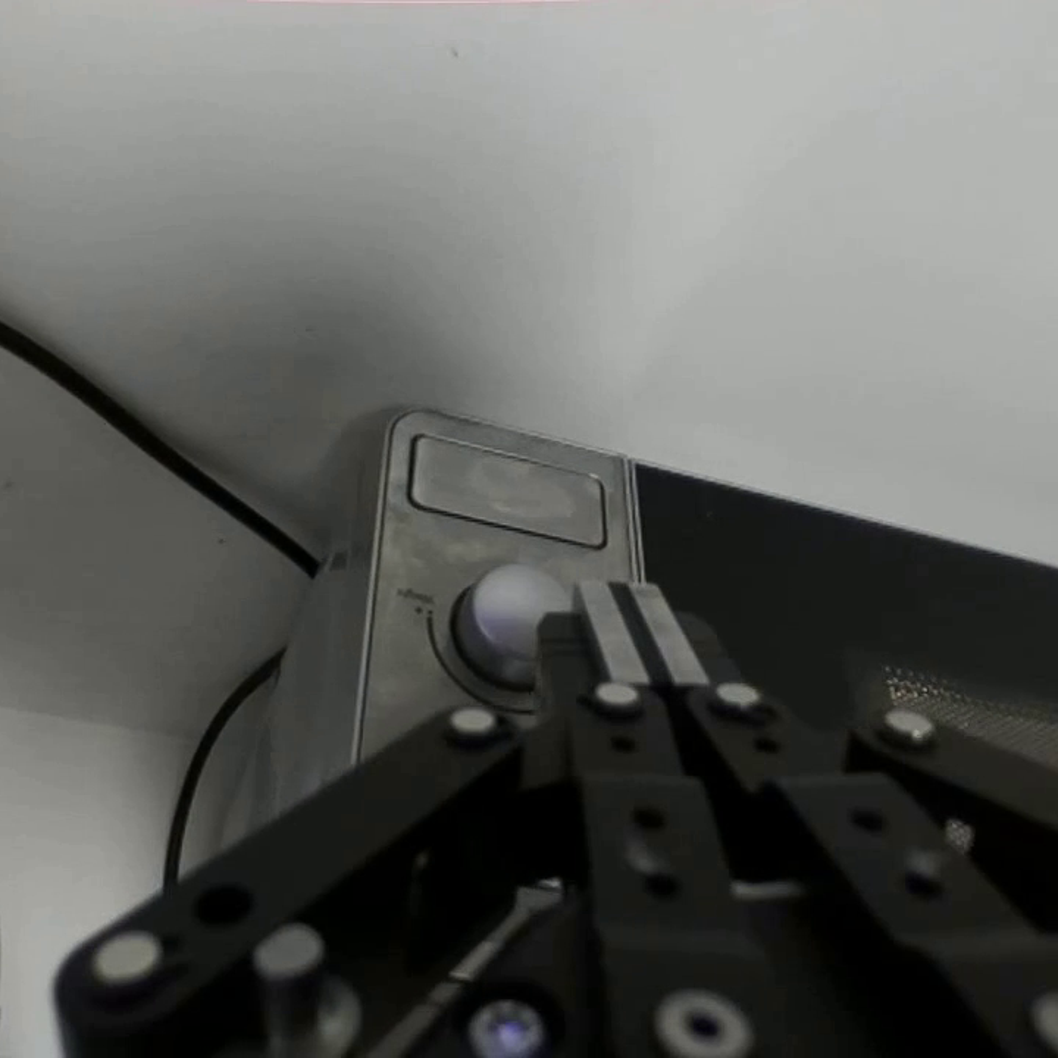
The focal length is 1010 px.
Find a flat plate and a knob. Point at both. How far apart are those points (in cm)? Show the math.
Flat plate: pixel (510, 491), depth: about 29.1 cm
Knob: pixel (507, 625), depth: about 25.1 cm
Difference in the image plane: about 3.5 cm
Depth difference = 29.1 - 25.1 = 4.0 cm
Distance = sqrt(difference in the image plane^2 + depth difference^2) = sqrt(3.5^2 + 4.0^2) = 5.3 cm
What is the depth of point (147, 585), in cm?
41.7
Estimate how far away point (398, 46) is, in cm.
22.5
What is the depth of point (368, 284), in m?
0.28
